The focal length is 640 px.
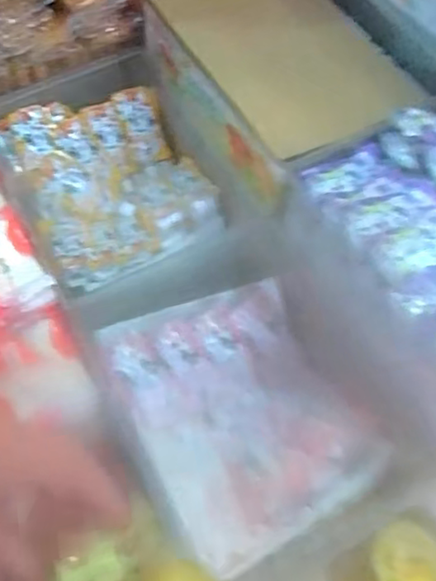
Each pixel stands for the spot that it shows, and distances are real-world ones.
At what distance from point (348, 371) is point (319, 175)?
21.3 centimetres

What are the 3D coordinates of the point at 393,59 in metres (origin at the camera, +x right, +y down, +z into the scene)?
(0.211, -0.284, 0.786)

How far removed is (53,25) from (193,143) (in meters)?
0.240

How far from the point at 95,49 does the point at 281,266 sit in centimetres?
36.7

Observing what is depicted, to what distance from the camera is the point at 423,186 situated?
25.74 inches

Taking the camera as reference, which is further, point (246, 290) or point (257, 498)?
point (246, 290)

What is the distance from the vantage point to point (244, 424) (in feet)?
2.340

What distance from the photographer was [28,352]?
645mm

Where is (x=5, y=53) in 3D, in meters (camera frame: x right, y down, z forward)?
(-0.269, -0.300, 0.741)

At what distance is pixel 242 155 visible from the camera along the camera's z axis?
816 millimetres

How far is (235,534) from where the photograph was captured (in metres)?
0.648

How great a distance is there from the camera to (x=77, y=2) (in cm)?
72.0

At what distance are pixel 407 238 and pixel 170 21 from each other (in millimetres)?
397

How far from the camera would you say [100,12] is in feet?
2.440

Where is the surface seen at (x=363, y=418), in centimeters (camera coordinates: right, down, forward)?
(14.0, 12.3, 70.6)

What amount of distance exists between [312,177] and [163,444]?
31.2 centimetres

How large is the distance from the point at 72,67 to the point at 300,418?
51.2cm

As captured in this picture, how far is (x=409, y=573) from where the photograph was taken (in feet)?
2.270

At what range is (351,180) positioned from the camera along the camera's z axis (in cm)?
66.8

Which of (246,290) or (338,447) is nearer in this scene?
(338,447)
